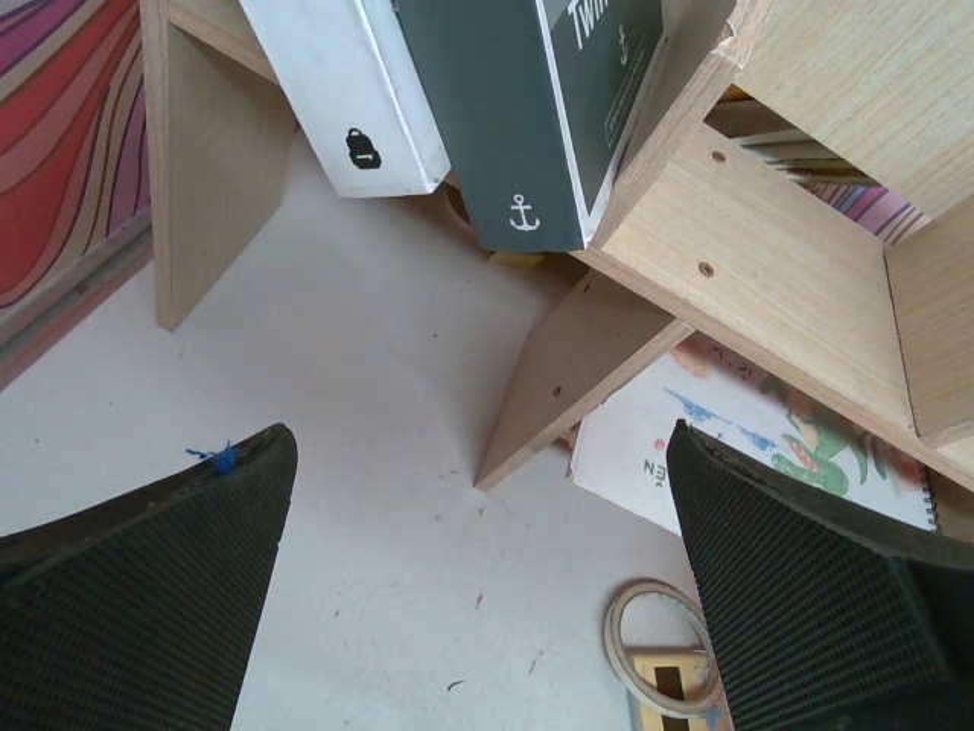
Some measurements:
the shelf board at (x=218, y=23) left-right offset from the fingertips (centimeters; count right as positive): -9.8
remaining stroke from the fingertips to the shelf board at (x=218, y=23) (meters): 0.157
